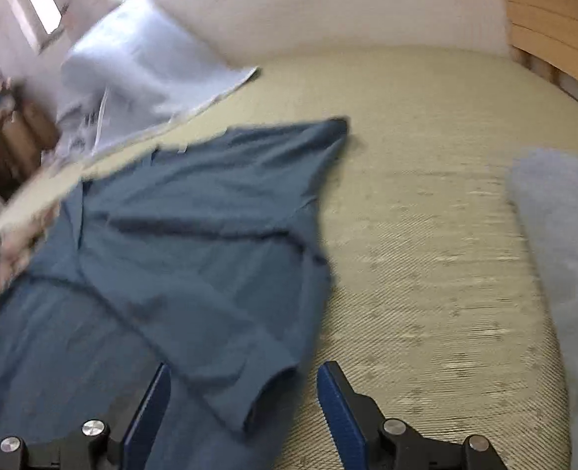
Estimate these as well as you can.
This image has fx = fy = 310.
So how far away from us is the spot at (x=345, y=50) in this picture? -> 92.9 cm, roughly.
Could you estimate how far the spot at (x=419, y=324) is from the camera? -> 20.0 cm or so.
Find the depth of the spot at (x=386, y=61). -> Approximately 73.8 cm.
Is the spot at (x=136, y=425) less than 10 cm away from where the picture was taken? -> Yes.
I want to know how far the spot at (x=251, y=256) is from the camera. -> It's about 27.5 cm away.
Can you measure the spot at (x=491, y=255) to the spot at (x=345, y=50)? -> Somewhere around 96.5 cm.
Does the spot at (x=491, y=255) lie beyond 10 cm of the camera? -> Yes.
